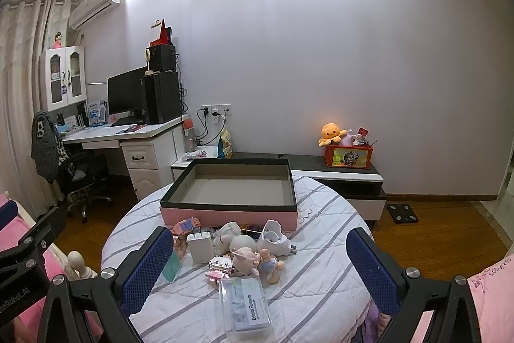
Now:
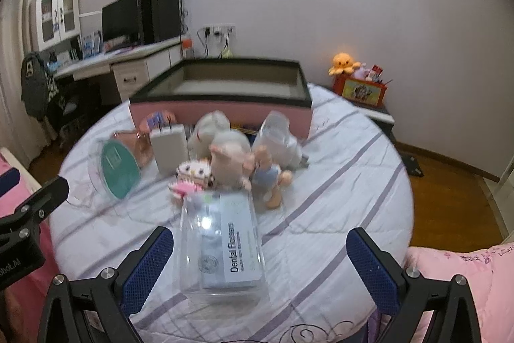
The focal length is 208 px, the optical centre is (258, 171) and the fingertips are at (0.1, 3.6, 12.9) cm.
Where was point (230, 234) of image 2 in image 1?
[249, 301]
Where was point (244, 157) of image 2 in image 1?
[254, 257]
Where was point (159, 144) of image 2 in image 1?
[194, 245]
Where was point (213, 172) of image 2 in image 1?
[234, 265]
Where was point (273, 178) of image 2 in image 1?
[272, 267]
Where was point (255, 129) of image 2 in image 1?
[259, 229]
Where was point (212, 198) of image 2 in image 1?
[235, 281]
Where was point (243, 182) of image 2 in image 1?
[254, 271]
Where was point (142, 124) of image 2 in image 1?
[176, 226]
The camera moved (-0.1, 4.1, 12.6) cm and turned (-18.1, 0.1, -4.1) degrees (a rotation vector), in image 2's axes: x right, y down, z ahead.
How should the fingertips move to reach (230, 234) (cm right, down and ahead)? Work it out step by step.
In image 1: (249, 301)
Lens distortion: too large to triangulate
Depth by eye ≈ 14.4 cm
Right of the camera ≈ -2.0 cm
Down from the camera ≈ 4.6 cm
Offset = (right, down, depth) − fingertips = (-2.0, 4.6, 14.4) − (0.1, 3.6, 12.9) = (-2.1, 1.0, 1.5) cm
Between the fingers? maybe
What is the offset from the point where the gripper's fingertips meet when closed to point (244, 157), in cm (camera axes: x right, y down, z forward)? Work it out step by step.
In image 1: (254, 257)
Lens distortion: too large to triangulate
Depth by eye ≈ 18.3 cm
Right of the camera = (x − centre x) × depth / focal length = (244 − 258) × 18.3 / 208 = -1.2 cm
Down from the camera = (y − centre y) × depth / focal length = (157 − 171) × 18.3 / 208 = -1.2 cm
Offset = (right, down, depth) − fingertips = (-1.2, -1.2, 18.3) − (0.1, 3.6, 12.9) = (-1.3, -4.8, 5.4) cm
Between the fingers? no
